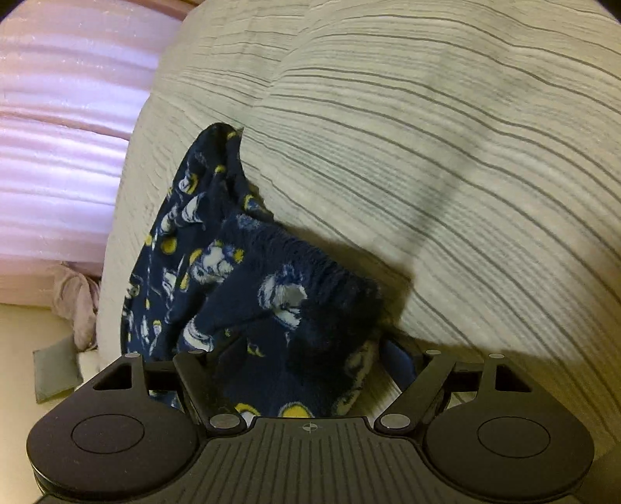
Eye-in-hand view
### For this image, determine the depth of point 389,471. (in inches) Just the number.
1.7

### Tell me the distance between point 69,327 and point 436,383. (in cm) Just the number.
234.1

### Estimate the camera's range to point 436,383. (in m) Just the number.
0.073

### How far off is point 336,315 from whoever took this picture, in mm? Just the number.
123

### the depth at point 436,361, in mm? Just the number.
87

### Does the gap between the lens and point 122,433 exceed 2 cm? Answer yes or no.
yes

